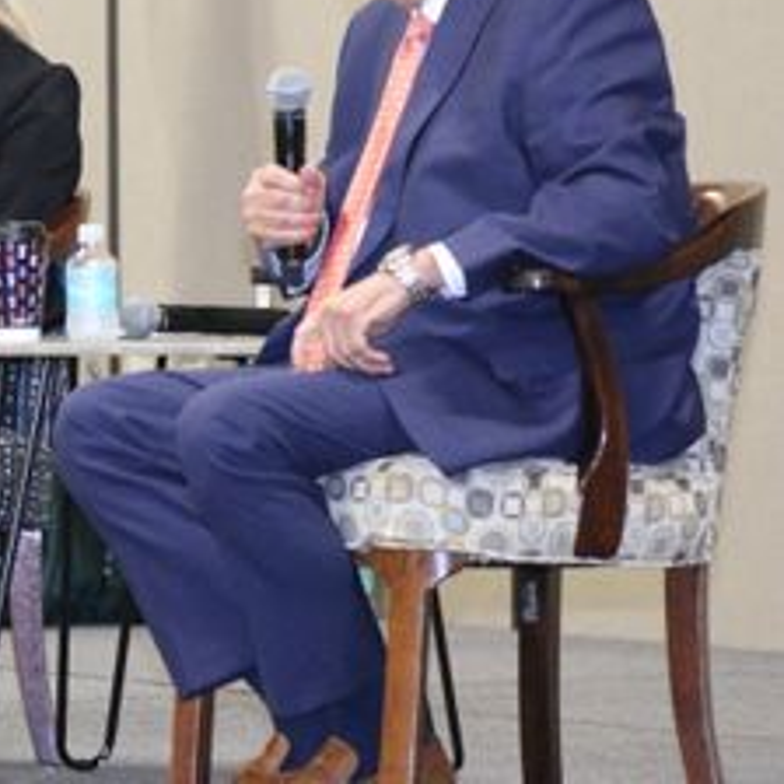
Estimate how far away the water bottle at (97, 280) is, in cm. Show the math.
Edges: (92, 222), (94, 339)
Physical size: about 13.4 cm
Apparent size = sqrt((94 - 92)^2 + (339 - 222)^2) = 117 px
Focal length: about 6730 px
Depth = focal length * physical size / apparent size = 6730 * 13.4 / 117 = 770.8 cm
